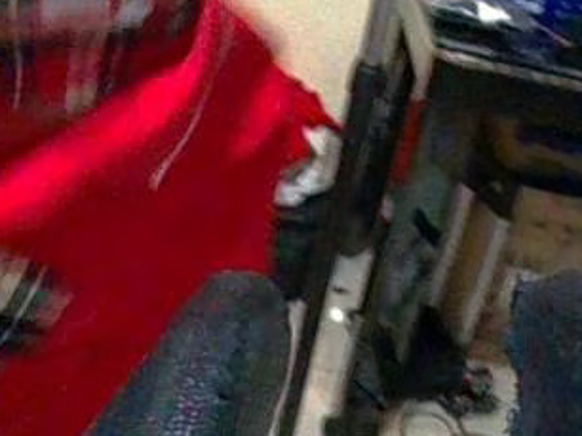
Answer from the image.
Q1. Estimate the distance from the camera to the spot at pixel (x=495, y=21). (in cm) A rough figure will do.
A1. 108

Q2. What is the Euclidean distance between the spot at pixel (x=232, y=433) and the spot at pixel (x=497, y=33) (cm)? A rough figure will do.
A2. 108

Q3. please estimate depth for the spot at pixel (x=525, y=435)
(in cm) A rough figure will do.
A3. 9

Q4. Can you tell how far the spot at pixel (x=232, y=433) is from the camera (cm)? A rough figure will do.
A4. 7

